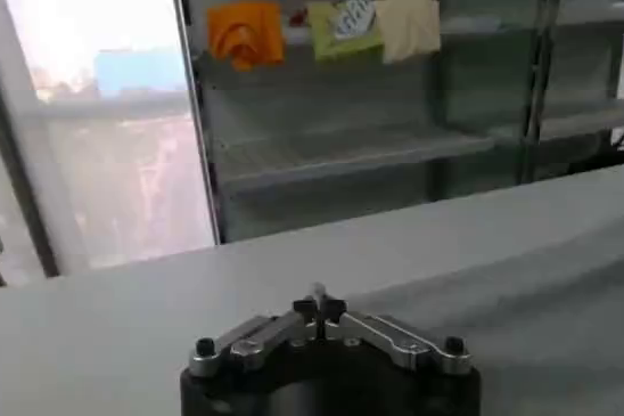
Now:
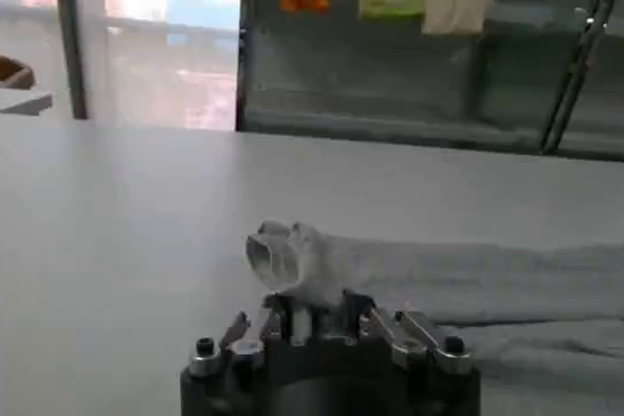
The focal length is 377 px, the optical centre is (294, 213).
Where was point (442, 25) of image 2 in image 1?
[401, 51]
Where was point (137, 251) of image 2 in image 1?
out of view
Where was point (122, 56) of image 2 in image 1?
[67, 146]
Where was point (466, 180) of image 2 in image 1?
[522, 247]
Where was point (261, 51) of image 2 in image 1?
[216, 111]
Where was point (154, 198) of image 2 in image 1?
out of view
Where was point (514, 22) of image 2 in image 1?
[466, 31]
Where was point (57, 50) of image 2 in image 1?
out of view
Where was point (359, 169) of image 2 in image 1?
[403, 268]
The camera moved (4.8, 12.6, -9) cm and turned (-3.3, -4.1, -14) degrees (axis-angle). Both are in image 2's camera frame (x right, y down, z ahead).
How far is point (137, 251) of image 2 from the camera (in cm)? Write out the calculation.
Match in image 1: out of view, so can't triangulate
Estimated depth ≈ 26.5 cm
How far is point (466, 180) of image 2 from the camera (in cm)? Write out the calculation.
Match in image 1: (522, 247)
Lens distortion: small
Corrected for the turn = (522, 247) rotated by (3.3, 4.1, 14) degrees = (545, 286)
Disparity in y = 286 - 180 = 106 px
Pixels from centre = 286 - 213 = 73 px
Depth = (focal length * move down - pixels from centre * move ahead) / disparity = (377 * 12.6 - 73 * (-9)) / 106 = (4750.2 - (-657)) / 106 = 5407.2 / 106 = 51.0 cm
